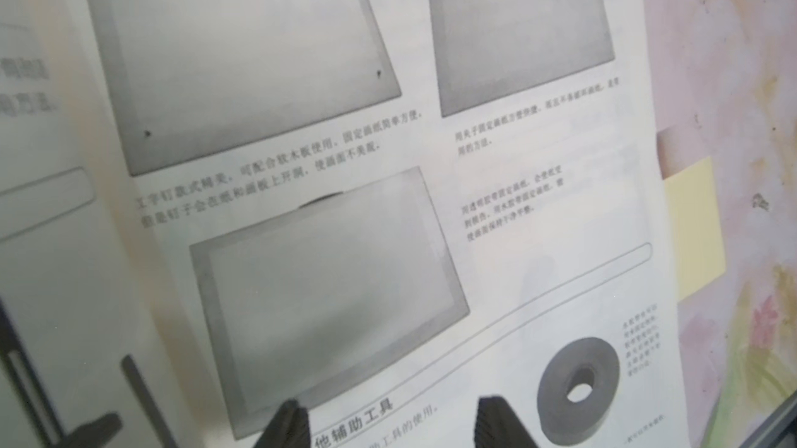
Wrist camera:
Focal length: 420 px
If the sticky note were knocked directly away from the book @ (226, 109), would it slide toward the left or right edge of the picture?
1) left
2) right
2) right

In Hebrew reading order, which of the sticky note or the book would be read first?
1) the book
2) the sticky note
2) the sticky note

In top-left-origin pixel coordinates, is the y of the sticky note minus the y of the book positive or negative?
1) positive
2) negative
1) positive

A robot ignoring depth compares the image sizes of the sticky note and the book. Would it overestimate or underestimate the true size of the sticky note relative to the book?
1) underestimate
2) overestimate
1) underestimate

